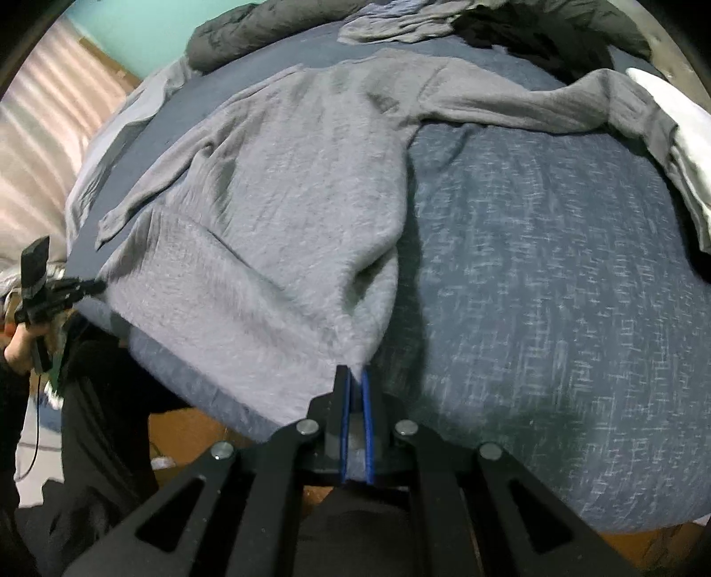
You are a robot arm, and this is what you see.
**Question:** does the spot at pixel (303, 79) exceed 20 cm in distance from the camera
Write 1 for yes and 0 for no.
**Answer:** 1

**Question:** Guess how far the spot at pixel (445, 290) is from the lens.
**Answer:** around 20.7 cm

**Question:** I'm wondering how far the spot at pixel (417, 92) is from the spot at pixel (303, 79).
**Answer:** around 27.7 cm

**Question:** What distance is the spot at pixel (245, 126) from the camera at?
**Answer:** around 38.8 cm

**Question:** Which sits closer to the camera, the spot at pixel (581, 298) or the spot at pixel (417, 92), in this frame?
**Answer:** the spot at pixel (581, 298)

**Question:** I need to know which of the spot at pixel (298, 141) and the spot at pixel (531, 154) is farther from the camera.
**Answer:** the spot at pixel (298, 141)

**Question:** Calculate the distance from the spot at pixel (445, 290) to the spot at pixel (531, 154).
**Answer:** around 20.9 cm

